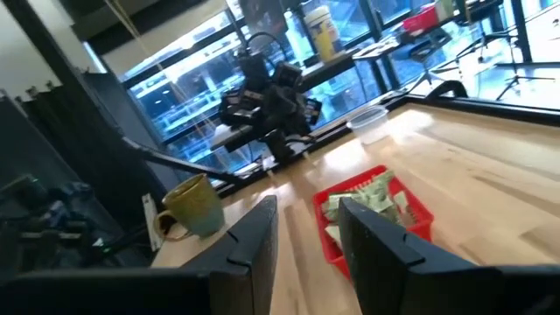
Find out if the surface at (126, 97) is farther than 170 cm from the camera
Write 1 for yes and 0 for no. 1
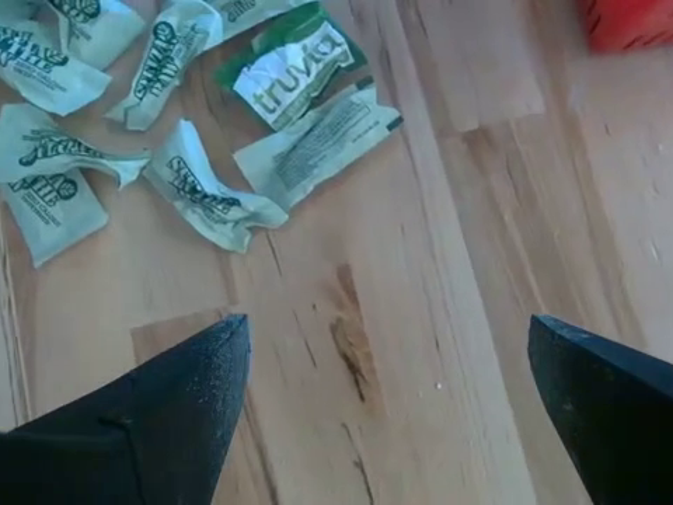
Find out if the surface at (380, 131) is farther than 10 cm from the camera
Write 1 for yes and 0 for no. 1
